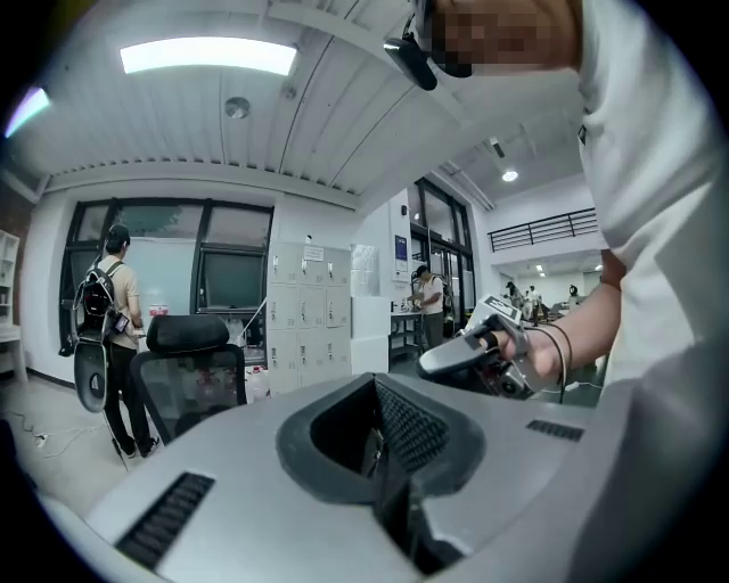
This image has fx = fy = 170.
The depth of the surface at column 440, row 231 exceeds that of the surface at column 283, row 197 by 2.4 m.
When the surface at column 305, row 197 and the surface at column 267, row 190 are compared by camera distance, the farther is the surface at column 305, row 197.
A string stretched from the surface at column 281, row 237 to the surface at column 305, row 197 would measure 0.7 m.
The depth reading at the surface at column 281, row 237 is 2.0 m.
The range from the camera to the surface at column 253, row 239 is 2.1 m.
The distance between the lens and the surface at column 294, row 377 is 1.6 m.
